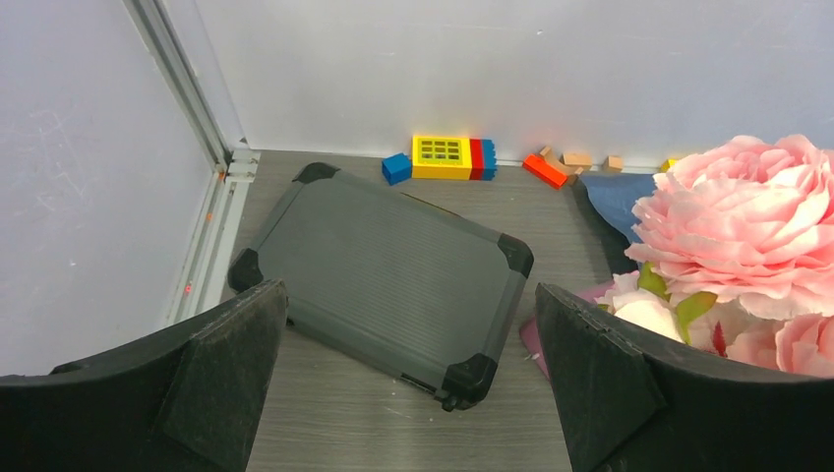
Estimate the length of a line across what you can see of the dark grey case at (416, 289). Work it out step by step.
Actual size ≈ 32.8 cm
Endpoints: (271, 211), (506, 337)
Size in the image = √((506 - 271)² + (337 - 211)²) = 267 px
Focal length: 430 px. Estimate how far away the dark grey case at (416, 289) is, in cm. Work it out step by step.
Depth = focal length · actual size / size in the image = 430 · 32.8 / 267 = 52.8 cm
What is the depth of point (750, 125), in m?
0.69
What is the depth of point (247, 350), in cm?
11.5
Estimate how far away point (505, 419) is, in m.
0.53
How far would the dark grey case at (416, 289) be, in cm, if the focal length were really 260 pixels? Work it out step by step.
Depth = focal length · actual size / size in the image = 260 · 32.8 / 267 = 31.9 cm
